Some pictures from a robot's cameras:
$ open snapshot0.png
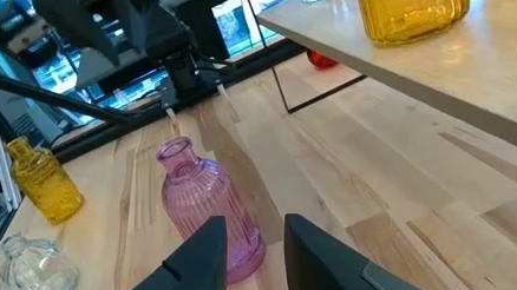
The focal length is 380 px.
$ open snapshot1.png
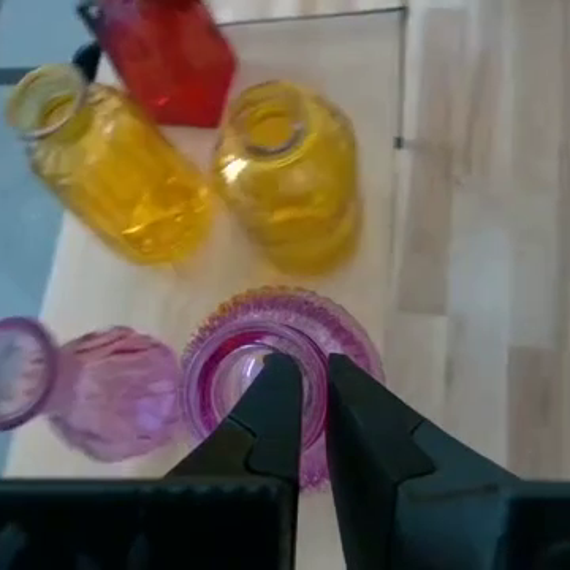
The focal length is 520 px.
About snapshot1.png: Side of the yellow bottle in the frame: left.
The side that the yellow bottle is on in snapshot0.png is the left.
